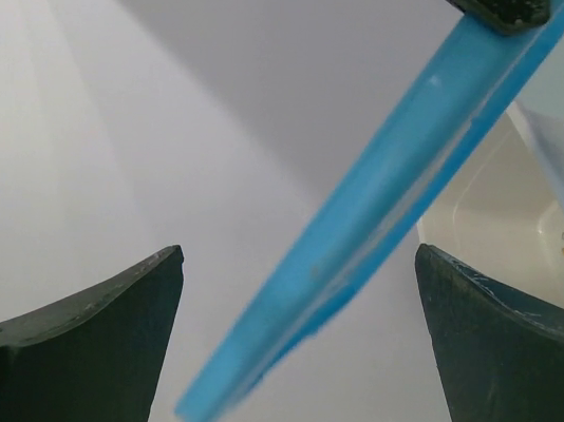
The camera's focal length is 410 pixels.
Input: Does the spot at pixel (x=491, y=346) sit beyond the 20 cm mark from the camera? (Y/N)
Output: N
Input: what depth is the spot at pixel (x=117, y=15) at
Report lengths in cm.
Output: 73.9 cm
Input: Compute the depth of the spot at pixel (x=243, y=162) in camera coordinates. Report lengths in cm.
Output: 72.4 cm
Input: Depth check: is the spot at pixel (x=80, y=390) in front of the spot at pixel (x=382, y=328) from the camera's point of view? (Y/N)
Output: Y
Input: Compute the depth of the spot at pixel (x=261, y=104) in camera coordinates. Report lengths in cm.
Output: 74.4 cm
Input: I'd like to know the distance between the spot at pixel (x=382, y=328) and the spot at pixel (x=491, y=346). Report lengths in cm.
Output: 65.4 cm
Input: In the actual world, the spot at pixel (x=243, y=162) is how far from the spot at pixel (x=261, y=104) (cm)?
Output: 11.4 cm
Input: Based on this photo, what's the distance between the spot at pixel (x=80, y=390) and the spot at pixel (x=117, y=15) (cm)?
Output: 80.2 cm
